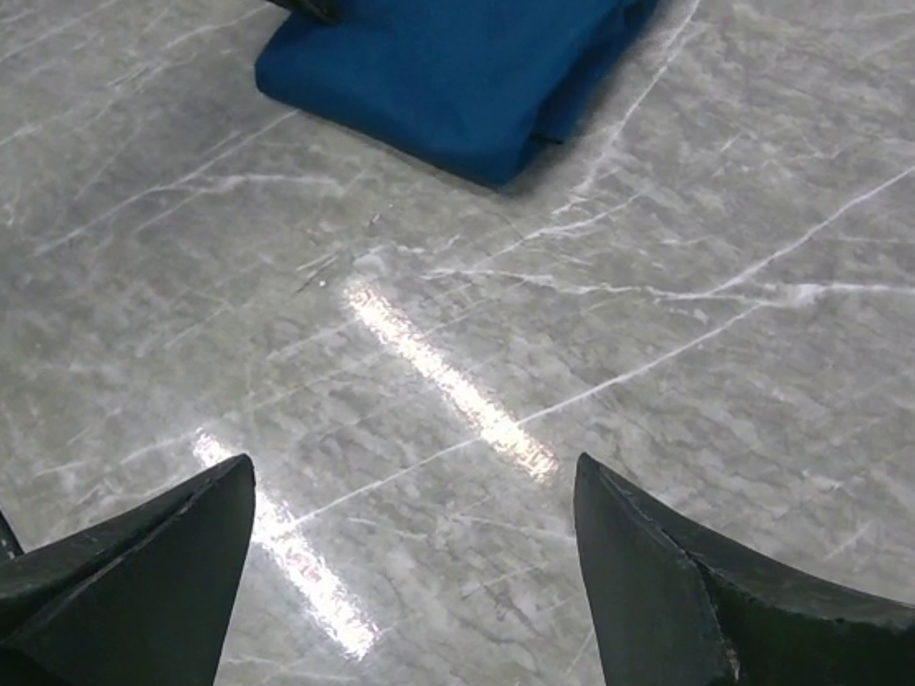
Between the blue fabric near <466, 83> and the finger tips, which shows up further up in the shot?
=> In the shot, the blue fabric near <466, 83> appears further up.
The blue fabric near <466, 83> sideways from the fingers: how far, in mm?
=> Close to 24 mm right.
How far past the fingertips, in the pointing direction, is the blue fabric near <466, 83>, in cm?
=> 35.3 cm.
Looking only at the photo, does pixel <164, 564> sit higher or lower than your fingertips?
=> Pixel <164, 564> is lower in the photo.
